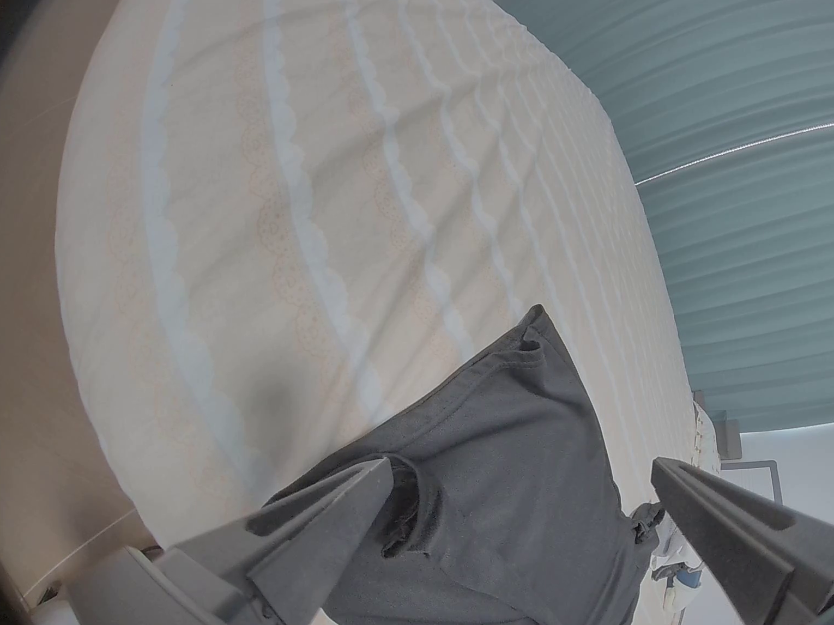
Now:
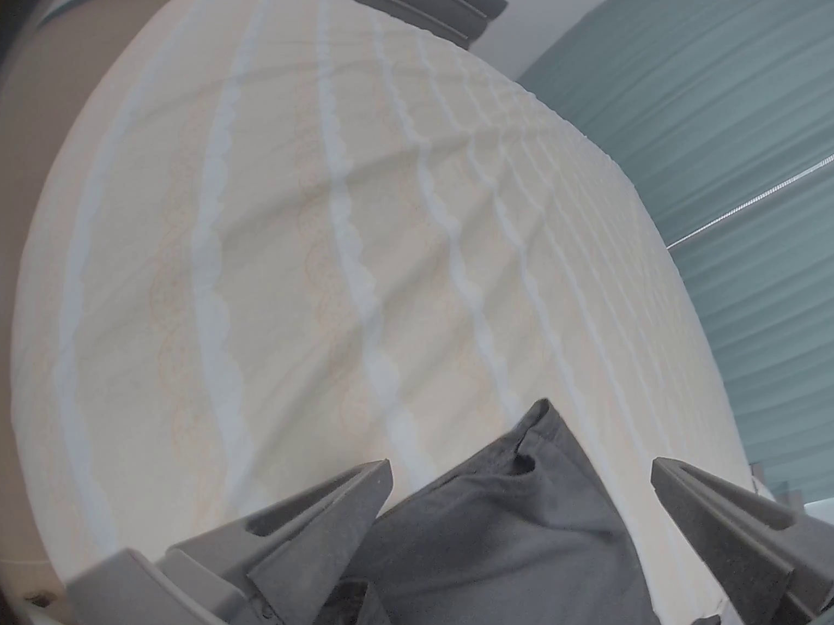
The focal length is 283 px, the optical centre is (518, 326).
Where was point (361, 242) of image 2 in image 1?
[411, 180]
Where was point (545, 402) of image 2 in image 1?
[539, 307]
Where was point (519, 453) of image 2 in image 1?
[524, 340]
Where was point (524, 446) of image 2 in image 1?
[527, 336]
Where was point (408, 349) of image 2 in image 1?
[452, 264]
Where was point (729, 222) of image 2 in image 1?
[698, 168]
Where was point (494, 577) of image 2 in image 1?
[513, 426]
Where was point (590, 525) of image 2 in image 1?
[570, 397]
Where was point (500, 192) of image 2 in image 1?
[502, 134]
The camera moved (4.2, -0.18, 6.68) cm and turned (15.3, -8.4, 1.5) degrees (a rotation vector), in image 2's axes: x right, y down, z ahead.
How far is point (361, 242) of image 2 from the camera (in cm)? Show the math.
Same point in image 1: (411, 180)
Lens distortion: too large to triangulate
Estimated depth ≈ 15.1 cm
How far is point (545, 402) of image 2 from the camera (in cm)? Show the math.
Same point in image 1: (539, 307)
Lens distortion: small
Without the rotation = (539, 307) rotated by (-15.3, 8.4, -1.5) degrees = (583, 383)
Parallax in x = 583 − 545 = 38 px
Pixels from centre = 583 − 518 = 65 px
Depth = (focal length × move right − pixels from centre × move ahead) ÷ parallax = (283 × 4.2 − 65 × 6.68) ÷ 38 = (1188.6 − 434.2) ÷ 38 = 754.4 ÷ 38 = 19.9 cm
